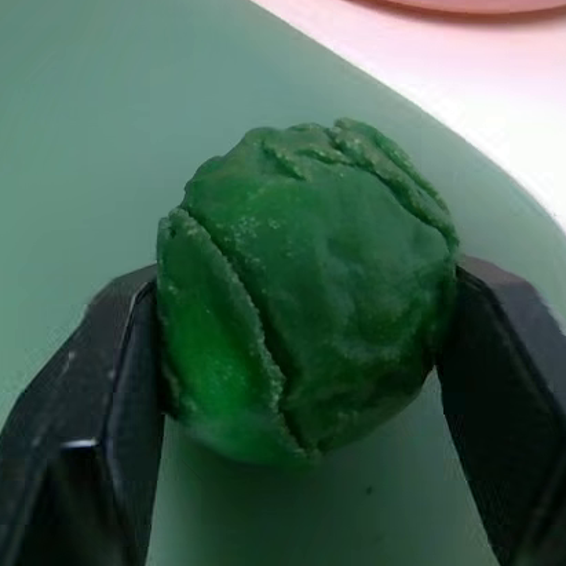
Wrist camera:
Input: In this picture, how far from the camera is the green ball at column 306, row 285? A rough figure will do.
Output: 7 centimetres
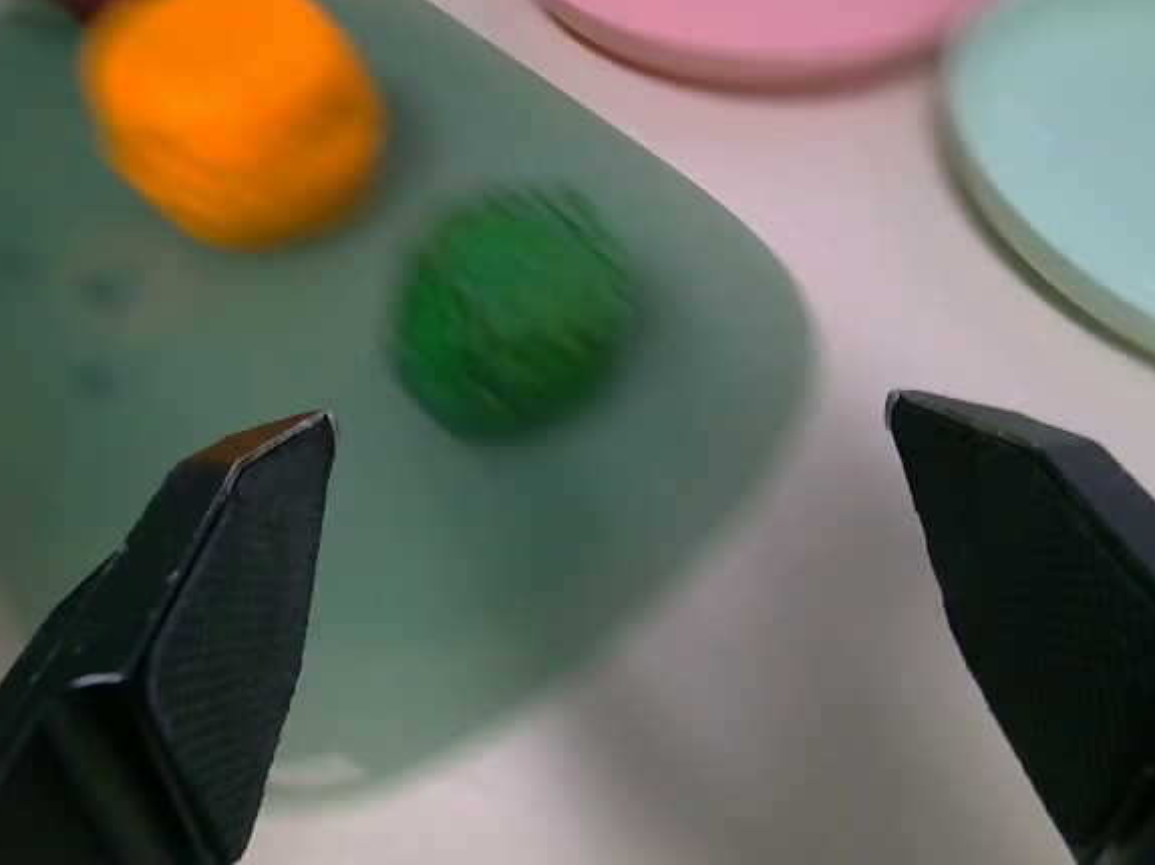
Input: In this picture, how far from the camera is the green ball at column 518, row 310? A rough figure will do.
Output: 17 centimetres
